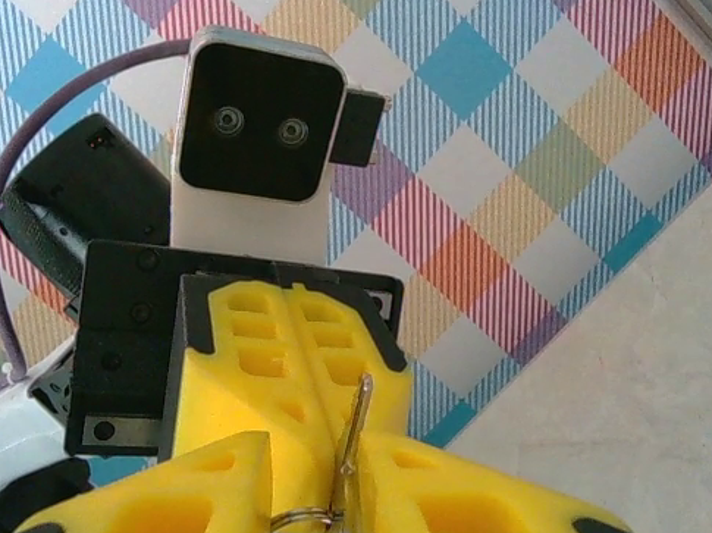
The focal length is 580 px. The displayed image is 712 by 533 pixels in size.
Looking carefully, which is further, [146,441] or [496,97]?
[496,97]

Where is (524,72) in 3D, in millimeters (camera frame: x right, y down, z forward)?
(207, -239, 719)

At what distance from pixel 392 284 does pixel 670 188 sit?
2.334 ft

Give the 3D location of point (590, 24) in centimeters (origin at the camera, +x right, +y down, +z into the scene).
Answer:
(28.6, -29.7, 71.6)

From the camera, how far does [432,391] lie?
798mm

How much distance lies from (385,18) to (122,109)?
1.094 feet

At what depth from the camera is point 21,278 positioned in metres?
0.69

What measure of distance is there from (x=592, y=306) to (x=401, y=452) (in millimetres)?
682

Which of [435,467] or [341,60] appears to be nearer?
[435,467]

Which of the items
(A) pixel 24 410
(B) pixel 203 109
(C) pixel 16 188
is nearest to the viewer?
(B) pixel 203 109

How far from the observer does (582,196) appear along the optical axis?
765 millimetres

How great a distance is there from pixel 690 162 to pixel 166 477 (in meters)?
0.85

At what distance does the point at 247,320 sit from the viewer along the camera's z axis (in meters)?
0.13

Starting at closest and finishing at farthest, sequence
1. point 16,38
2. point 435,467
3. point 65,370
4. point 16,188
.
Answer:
point 435,467 < point 16,188 < point 65,370 < point 16,38

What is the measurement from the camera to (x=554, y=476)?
574 millimetres

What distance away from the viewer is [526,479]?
0.60 m

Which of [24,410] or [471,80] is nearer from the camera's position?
[24,410]

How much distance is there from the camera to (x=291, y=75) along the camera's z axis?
5.93 inches

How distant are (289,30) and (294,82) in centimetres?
57.1

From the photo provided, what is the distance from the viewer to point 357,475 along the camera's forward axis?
94 mm

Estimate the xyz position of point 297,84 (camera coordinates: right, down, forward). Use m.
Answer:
(-0.016, -0.049, 0.152)

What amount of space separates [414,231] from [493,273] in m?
0.12

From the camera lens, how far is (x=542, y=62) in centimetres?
71.9
